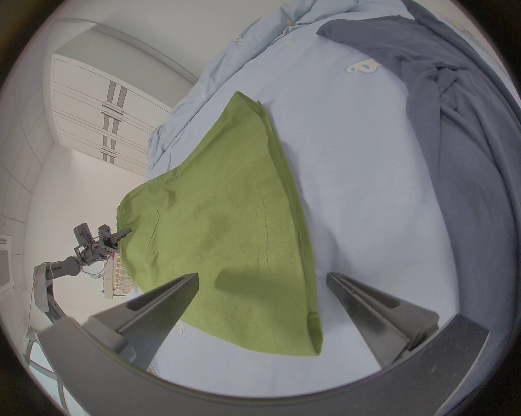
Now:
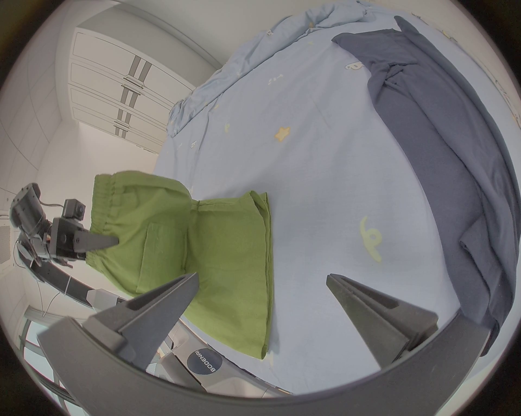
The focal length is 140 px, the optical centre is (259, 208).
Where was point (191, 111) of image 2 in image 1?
[163, 142]
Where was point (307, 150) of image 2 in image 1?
hidden
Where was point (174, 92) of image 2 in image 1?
[153, 116]
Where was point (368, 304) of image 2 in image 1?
on the gripper
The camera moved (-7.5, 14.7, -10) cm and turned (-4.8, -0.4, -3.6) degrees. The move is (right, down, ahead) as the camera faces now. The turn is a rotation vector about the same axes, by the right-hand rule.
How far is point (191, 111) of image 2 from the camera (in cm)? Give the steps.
In image 1: (163, 142)
Lens distortion: too large to triangulate
Depth ≈ 66.8 cm
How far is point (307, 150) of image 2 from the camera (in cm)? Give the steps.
In image 1: hidden, so can't triangulate
Depth ≈ 20.4 cm
